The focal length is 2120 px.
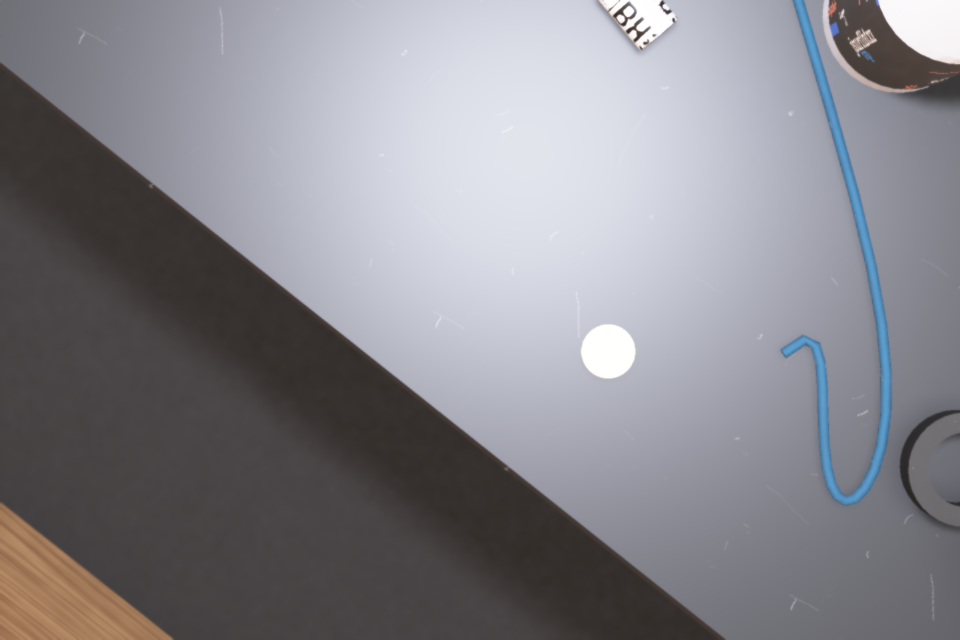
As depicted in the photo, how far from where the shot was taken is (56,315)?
1641mm

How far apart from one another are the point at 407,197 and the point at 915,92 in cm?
22.6

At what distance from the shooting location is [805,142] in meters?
0.925

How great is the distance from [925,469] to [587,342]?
0.507 ft

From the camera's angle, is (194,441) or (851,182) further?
(194,441)

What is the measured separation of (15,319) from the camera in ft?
5.386

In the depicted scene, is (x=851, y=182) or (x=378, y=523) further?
(x=378, y=523)

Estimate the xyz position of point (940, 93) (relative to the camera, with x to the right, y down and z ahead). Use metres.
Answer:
(0.201, -0.099, 0.925)

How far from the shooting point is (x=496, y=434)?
92.7cm

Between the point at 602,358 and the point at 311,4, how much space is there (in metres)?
0.200

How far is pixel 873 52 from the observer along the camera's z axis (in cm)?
85.6

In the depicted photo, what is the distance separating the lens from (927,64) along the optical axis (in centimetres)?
81.9

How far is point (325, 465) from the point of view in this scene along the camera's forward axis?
5.393 ft

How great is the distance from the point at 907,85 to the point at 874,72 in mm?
16

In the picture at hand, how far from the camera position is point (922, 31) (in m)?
0.779

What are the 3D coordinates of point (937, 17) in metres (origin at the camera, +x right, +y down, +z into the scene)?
(0.166, -0.110, 0.768)

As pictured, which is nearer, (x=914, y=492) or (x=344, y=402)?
(x=914, y=492)

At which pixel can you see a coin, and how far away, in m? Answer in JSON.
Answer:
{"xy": [608, 351], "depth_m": 0.925}
